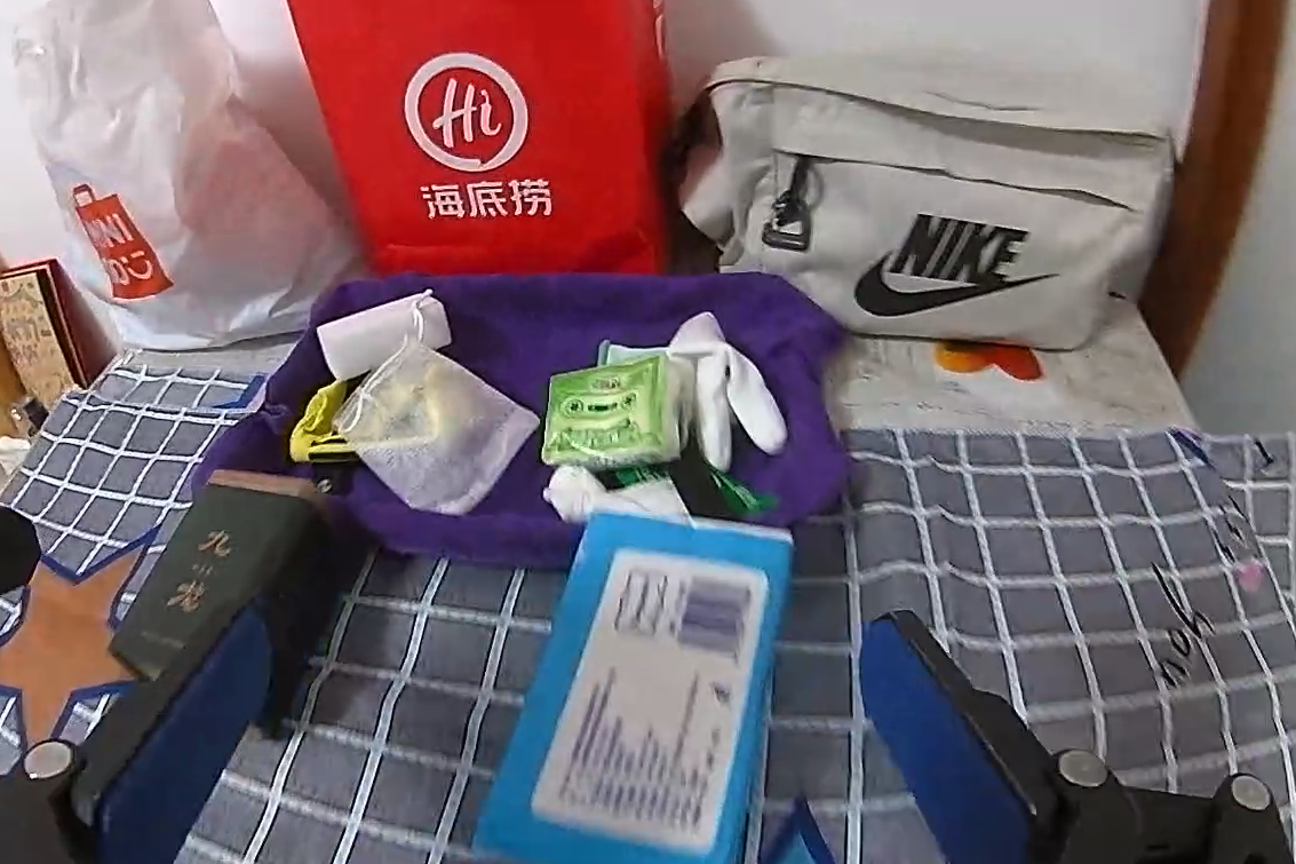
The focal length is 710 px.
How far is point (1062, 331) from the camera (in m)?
0.407
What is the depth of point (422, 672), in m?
0.319
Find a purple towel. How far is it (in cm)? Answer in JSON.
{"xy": [516, 332], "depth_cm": 49.0}
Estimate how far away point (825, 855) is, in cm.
23.0
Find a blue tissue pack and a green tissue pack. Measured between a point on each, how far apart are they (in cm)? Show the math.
Blue tissue pack: at (623, 782), depth ≈ 21.8 cm
Green tissue pack: at (618, 414), depth ≈ 37.2 cm
Gap in the image plane ≈ 12.5 cm
Depth gap = 37.2 - 21.8 = 15.4 cm
Straight-line distance = √(gap in the image plane² + depth gap²) = √(12.5² + 15.4²) = 19.8 cm
